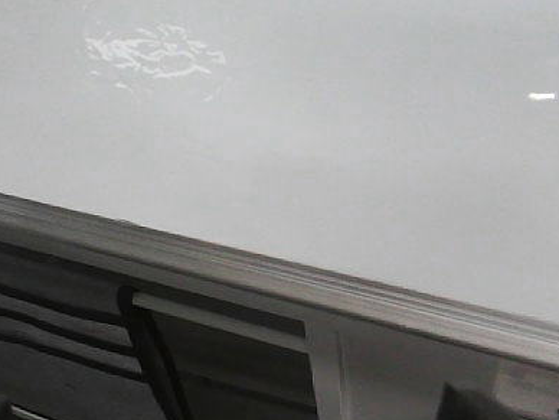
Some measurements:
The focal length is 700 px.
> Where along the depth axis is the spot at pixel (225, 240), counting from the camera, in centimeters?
The range from the camera to the spot at pixel (225, 240) is 35.8 cm.
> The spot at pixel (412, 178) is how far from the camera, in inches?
The range from the camera to the spot at pixel (412, 178) is 12.5 in.
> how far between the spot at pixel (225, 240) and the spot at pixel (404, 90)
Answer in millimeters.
The real-world distance between the spot at pixel (225, 240) and the spot at pixel (404, 90) is approximately 114 mm.
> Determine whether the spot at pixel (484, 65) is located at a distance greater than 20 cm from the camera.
yep
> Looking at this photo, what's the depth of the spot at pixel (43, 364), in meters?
The range from the camera to the spot at pixel (43, 364) is 0.627 m.
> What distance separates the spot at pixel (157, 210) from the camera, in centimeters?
The distance between the lens and the spot at pixel (157, 210) is 37.0 cm.
